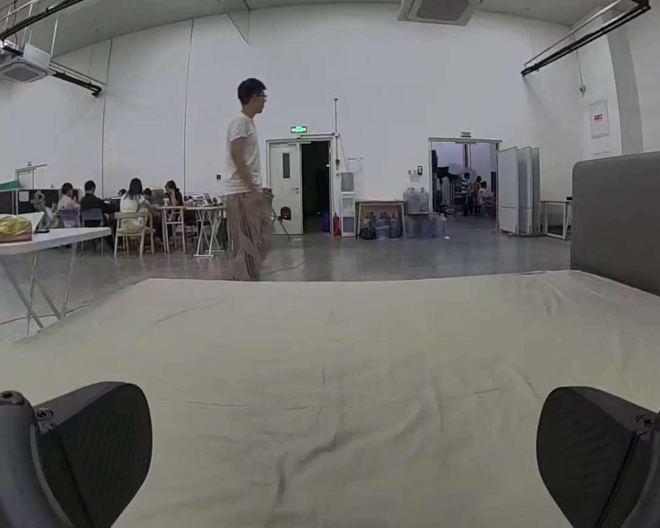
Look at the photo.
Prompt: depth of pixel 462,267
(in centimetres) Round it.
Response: about 396 cm

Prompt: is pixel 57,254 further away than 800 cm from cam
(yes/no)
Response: no

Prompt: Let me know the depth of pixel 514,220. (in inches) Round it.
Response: about 251 in

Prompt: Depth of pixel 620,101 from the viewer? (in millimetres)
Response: about 5171 mm

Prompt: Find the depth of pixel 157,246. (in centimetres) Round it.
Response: about 567 cm

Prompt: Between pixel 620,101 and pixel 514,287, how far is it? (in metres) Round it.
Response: about 7.86 m

